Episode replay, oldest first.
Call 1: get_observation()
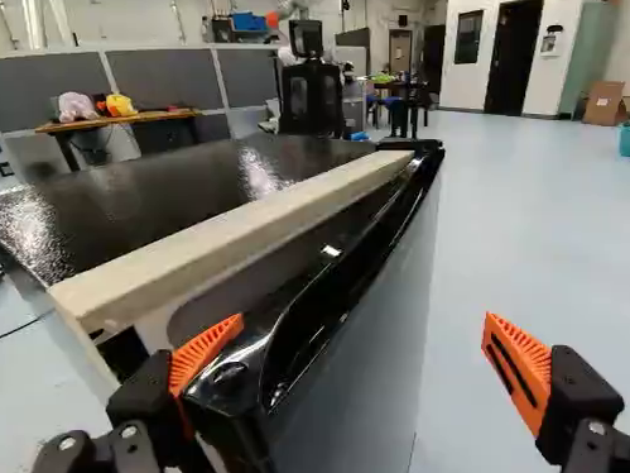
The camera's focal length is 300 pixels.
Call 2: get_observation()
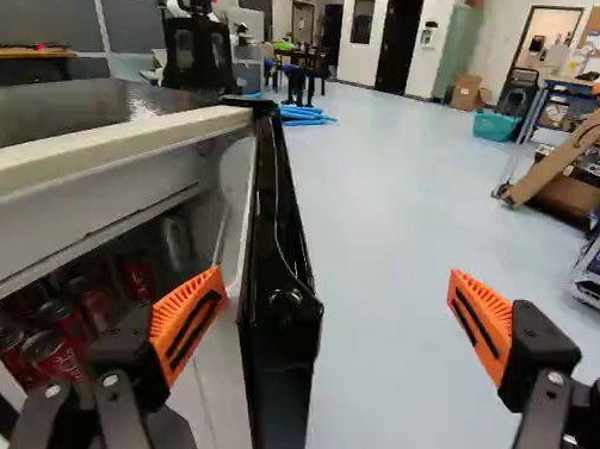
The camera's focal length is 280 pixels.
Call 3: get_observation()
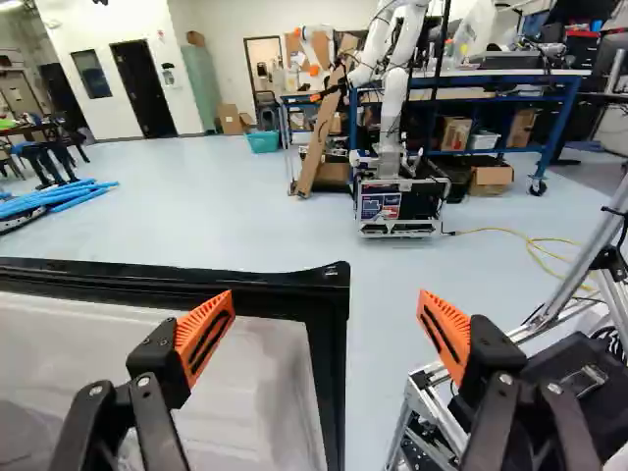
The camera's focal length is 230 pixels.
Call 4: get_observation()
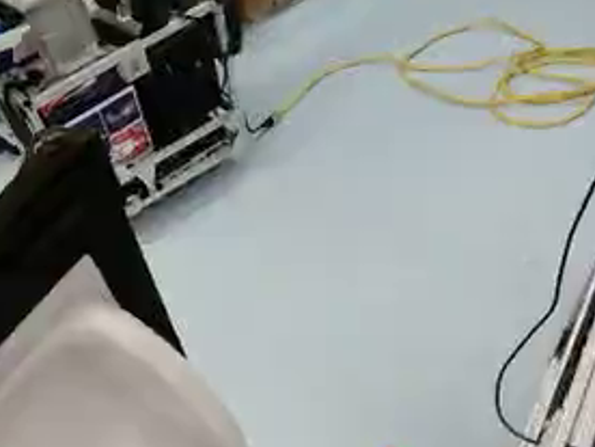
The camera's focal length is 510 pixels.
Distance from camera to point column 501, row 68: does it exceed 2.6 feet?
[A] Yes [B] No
A
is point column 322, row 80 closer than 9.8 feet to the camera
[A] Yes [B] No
A
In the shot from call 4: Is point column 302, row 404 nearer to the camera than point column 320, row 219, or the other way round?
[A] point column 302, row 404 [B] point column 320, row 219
A
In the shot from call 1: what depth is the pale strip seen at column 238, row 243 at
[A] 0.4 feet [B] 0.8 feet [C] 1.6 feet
B
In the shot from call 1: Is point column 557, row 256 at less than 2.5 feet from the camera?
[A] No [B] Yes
A
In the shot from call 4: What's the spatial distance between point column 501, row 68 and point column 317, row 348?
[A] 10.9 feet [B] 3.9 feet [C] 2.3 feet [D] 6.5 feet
B
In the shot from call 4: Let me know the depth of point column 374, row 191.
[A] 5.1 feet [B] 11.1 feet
A
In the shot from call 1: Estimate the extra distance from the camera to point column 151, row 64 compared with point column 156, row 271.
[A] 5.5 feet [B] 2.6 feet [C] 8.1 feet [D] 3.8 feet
C
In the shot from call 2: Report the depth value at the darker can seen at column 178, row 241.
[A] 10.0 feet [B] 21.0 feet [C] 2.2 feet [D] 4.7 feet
C
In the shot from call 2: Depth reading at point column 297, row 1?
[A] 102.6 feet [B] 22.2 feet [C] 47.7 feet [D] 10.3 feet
B
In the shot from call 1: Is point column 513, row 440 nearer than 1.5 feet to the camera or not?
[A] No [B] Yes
A
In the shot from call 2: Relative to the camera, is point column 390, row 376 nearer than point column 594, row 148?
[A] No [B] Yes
B
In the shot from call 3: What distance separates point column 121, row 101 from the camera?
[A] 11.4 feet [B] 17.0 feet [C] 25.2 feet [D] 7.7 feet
B
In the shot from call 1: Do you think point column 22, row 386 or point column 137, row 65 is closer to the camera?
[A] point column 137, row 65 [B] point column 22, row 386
B
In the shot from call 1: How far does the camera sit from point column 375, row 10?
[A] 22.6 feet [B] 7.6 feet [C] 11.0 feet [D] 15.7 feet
A
